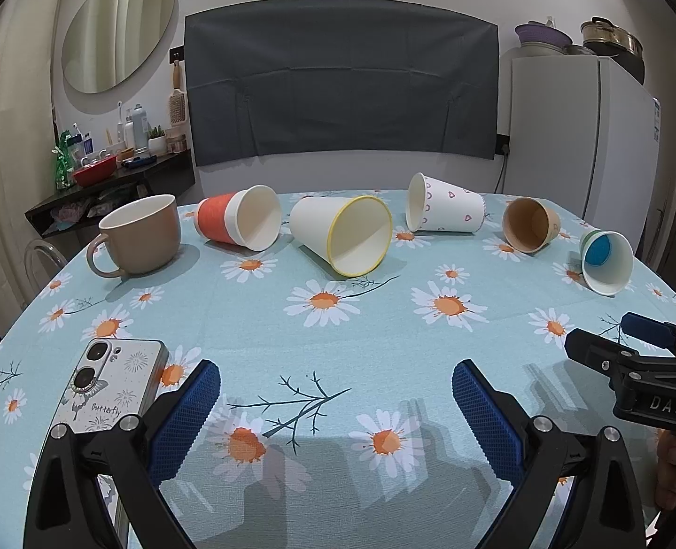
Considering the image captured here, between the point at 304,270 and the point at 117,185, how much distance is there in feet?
2.479

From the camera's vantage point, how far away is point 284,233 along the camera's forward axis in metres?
0.351

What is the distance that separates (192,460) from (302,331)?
0.118m

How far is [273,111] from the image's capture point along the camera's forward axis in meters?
0.843

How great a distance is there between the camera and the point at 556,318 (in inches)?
8.11

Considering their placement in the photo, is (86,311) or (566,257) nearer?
(86,311)

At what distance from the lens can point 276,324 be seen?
0.211m

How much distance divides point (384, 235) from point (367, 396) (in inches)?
6.44

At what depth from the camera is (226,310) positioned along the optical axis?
224mm

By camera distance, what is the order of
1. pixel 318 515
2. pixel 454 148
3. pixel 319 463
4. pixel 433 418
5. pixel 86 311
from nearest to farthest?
pixel 318 515, pixel 319 463, pixel 433 418, pixel 86 311, pixel 454 148

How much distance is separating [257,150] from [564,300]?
0.966 meters

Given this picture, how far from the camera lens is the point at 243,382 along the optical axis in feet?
0.535

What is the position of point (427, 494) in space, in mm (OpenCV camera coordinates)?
(43, 104, 103)

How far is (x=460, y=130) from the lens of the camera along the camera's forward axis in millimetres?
929

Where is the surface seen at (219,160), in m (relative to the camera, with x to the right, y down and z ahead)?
(-0.421, -0.408, 0.915)

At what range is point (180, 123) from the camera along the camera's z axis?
80.8cm

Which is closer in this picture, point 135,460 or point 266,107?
point 135,460

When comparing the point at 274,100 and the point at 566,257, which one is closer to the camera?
the point at 566,257

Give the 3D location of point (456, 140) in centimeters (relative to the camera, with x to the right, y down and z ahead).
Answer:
(44.8, -50.8, 94.8)

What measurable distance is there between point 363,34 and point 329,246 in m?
0.934

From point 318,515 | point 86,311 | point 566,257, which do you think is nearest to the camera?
point 318,515

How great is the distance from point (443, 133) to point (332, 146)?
1.367 feet

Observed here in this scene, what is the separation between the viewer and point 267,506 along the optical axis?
99 mm
